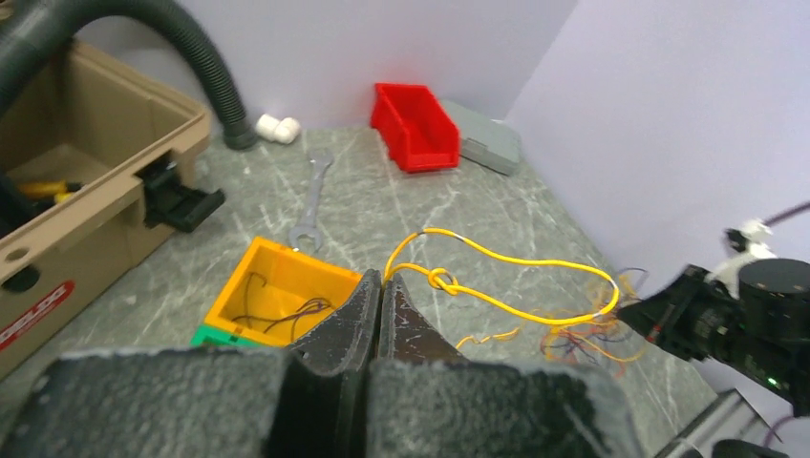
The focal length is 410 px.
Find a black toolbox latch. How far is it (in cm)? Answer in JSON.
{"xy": [181, 205], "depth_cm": 41.0}
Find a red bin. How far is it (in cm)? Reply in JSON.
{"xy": [420, 134], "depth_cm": 84.5}
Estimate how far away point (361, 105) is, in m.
0.785
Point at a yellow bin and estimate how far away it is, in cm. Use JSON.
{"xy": [285, 290], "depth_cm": 53.0}
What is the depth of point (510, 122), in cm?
100.4
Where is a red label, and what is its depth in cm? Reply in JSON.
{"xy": [49, 302], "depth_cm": 37.1}
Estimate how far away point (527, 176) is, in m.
0.901
